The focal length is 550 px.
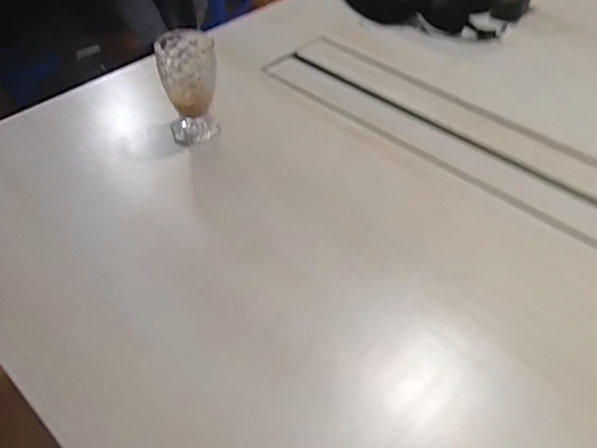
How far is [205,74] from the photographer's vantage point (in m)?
0.690

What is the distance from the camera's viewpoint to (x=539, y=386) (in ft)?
1.943

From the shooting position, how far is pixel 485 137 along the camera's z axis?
2.455 feet

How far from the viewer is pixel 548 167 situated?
0.712 metres

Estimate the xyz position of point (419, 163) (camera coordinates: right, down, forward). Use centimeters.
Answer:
(15.3, -7.6, 69.8)

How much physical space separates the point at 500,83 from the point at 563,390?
50.0cm

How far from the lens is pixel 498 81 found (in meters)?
0.886

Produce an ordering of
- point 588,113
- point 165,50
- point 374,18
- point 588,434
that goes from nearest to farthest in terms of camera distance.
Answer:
point 588,434
point 165,50
point 588,113
point 374,18

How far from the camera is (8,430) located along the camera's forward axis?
1.229 m

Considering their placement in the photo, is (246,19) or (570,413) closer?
(570,413)

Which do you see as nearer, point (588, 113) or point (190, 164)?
point (190, 164)

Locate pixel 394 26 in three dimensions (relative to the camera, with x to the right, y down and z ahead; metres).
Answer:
(0.167, -0.345, 0.968)

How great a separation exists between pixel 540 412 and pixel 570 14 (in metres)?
0.758

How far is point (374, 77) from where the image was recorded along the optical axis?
829 millimetres

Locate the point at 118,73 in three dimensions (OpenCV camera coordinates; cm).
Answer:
(-28.2, -23.5, 86.3)

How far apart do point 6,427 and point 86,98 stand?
82.7cm

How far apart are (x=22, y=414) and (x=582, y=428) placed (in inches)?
45.80

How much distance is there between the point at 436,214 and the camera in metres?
0.652

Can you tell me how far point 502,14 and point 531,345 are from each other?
0.657 m

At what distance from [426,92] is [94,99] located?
493 mm

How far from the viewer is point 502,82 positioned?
88.5 centimetres

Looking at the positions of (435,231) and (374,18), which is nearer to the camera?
(435,231)

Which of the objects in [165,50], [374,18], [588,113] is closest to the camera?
[165,50]
